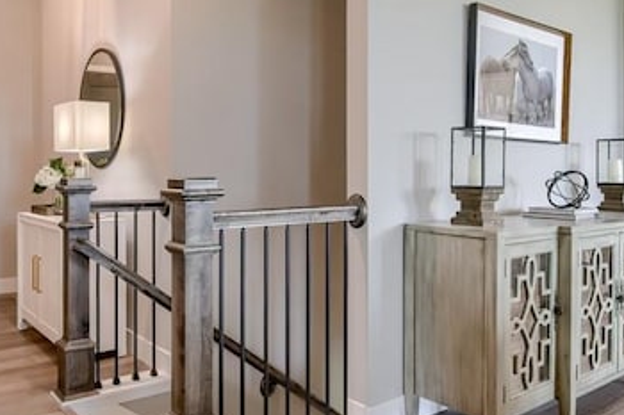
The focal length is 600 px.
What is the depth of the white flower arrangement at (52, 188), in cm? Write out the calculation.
Endpoints: (60, 156), (42, 213)
Actual span ~ 38.7 cm
Span in pixels = sqrt((60 - 42)**2 + (213 - 156)**2) = 60 px
Depth = focal length * actual span / span in pixels = 600 * 38.7 / 60 = 387.0 cm
